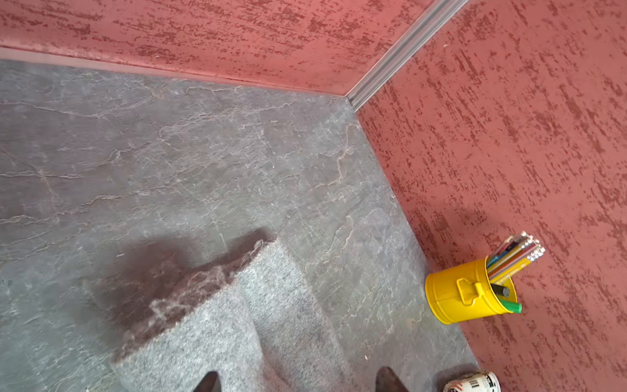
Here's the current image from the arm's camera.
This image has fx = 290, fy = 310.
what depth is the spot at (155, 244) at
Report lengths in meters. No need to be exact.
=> The depth is 0.29 meters.
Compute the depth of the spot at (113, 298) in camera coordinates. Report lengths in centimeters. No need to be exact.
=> Roughly 25 centimeters.
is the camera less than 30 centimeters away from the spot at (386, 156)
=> nope
